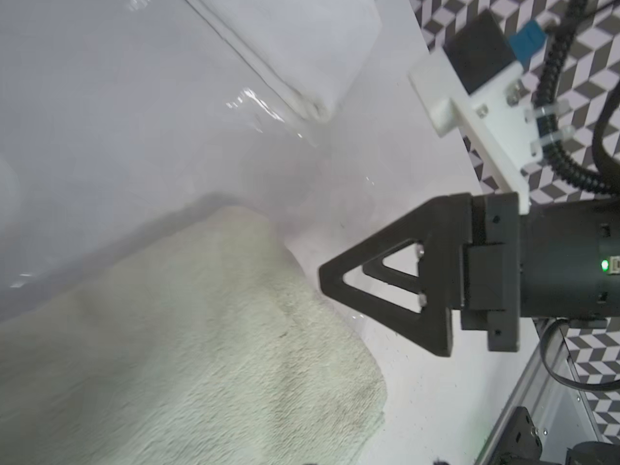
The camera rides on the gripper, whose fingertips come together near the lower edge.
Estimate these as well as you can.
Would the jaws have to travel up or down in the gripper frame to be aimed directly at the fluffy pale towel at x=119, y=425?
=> Down.
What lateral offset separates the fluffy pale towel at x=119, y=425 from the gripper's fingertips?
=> Left by 106 mm.
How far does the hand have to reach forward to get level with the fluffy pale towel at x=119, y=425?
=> Roughly 45 mm.
